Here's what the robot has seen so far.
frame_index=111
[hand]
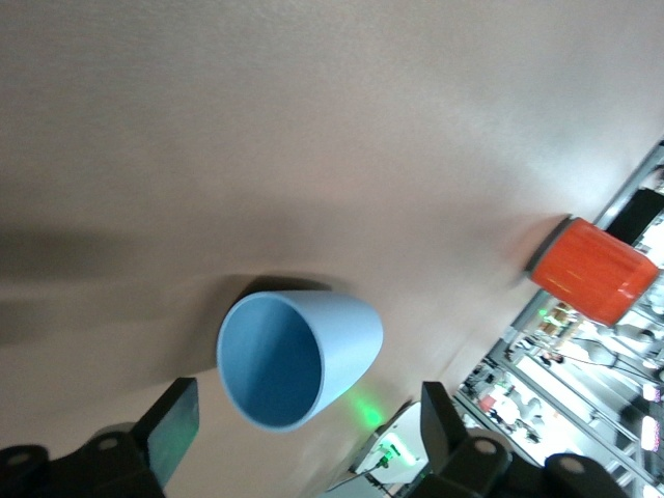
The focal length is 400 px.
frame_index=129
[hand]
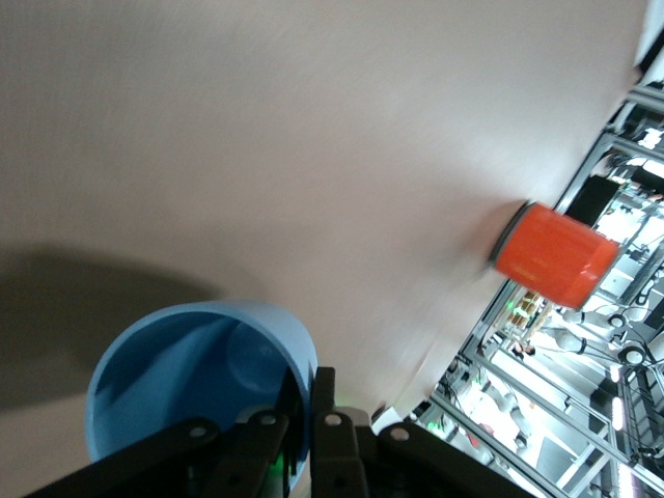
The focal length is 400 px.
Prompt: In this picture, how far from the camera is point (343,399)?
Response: 21.8 in

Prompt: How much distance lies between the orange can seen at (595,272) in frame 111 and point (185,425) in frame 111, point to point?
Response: 30.9 in

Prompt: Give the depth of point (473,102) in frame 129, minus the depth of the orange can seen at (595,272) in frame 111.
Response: -14.2 in

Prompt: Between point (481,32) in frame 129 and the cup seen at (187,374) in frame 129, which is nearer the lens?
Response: The cup seen at (187,374) in frame 129

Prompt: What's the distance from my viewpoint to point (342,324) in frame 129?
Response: 15.9 in

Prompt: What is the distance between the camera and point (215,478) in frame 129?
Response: 3.5 in

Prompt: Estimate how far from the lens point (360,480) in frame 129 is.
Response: 3.5 in

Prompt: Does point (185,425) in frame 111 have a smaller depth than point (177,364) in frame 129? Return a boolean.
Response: True

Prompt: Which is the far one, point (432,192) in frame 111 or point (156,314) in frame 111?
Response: Point (432,192) in frame 111

